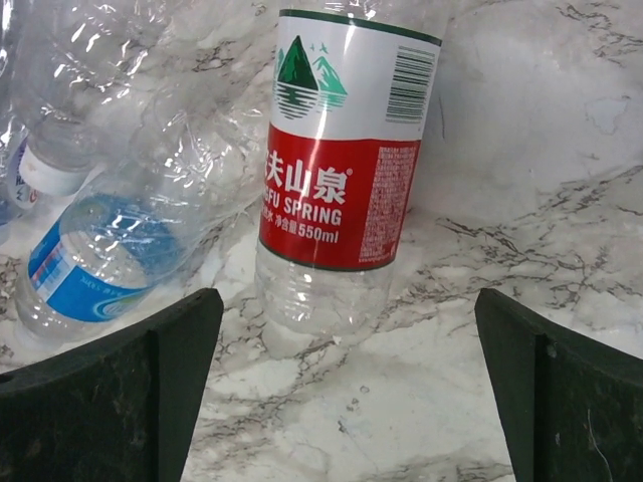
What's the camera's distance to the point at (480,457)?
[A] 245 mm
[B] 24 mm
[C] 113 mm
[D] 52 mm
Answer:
A
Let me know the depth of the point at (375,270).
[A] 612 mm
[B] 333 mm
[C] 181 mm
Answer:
C
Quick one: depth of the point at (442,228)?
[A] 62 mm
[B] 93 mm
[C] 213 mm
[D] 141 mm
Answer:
C
